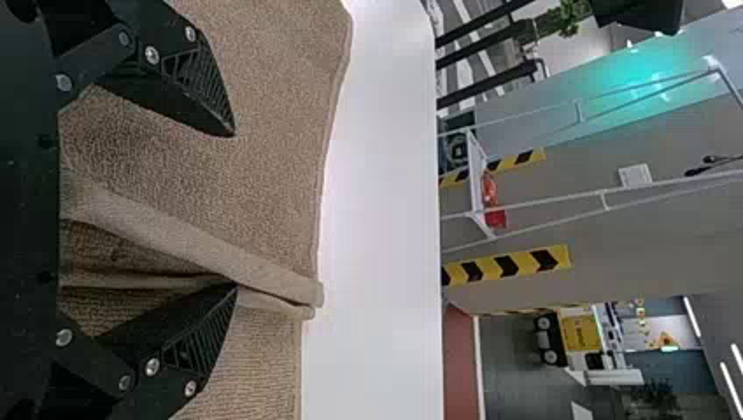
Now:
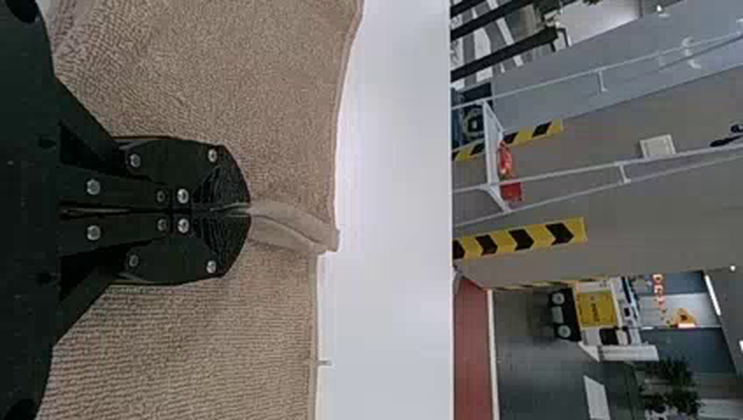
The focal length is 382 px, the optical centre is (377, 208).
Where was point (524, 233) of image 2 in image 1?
[510, 260]
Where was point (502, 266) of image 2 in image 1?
[488, 293]
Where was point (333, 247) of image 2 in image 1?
[319, 303]
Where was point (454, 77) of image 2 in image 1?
[439, 106]
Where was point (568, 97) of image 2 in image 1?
[549, 126]
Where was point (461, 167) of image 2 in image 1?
[447, 194]
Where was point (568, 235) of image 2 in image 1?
[553, 262]
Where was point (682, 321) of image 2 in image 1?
[665, 344]
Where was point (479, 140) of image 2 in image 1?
[463, 167]
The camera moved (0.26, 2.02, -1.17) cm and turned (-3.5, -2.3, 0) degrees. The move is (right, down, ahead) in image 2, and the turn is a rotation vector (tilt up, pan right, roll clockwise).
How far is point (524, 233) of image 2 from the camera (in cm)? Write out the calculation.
Same point in image 1: (510, 260)
Lens distortion: small
Corrected for the turn = (510, 260) rotated by (3.5, 2.3, 0) degrees = (527, 237)
Shift in y = 237 - 233 = 4 px, too small to triangulate
Depth by eye: about 197.9 cm
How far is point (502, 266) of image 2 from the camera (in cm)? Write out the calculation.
Same point in image 1: (488, 293)
Lens distortion: small
Corrected for the turn = (488, 293) rotated by (3.5, 2.3, 0) degrees = (503, 270)
Shift in y = 270 - 266 = 4 px, too small to triangulate
Depth by eye: about 229.0 cm
